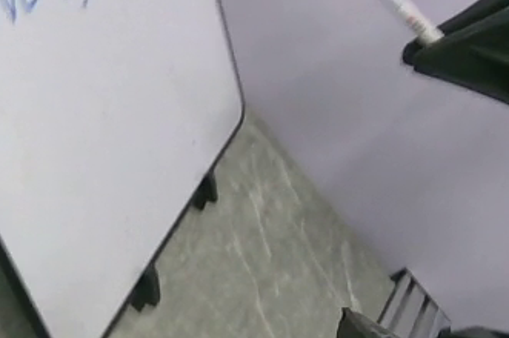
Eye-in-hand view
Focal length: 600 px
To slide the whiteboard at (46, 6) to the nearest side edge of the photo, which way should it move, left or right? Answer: left
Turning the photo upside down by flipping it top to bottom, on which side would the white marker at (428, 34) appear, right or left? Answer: right
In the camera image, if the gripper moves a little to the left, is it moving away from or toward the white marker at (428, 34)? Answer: away from
